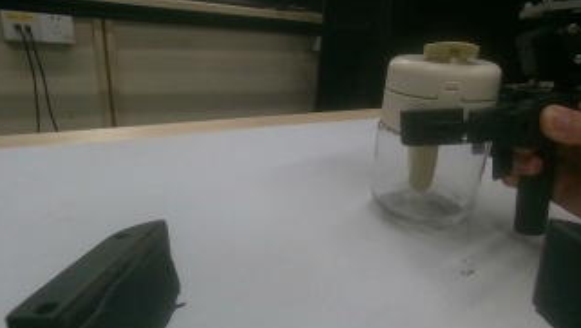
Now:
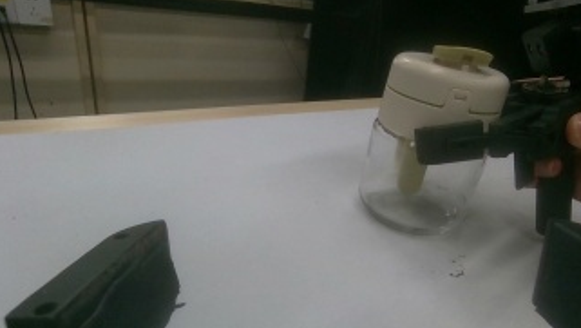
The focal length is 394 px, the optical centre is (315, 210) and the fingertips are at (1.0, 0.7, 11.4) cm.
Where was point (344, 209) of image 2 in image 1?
[354, 210]
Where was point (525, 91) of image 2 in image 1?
[513, 91]
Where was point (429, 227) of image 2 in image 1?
[440, 224]
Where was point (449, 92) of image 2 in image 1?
[440, 84]
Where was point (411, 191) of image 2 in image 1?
[423, 188]
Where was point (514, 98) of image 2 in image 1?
[505, 99]
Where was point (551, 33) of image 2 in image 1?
[538, 35]
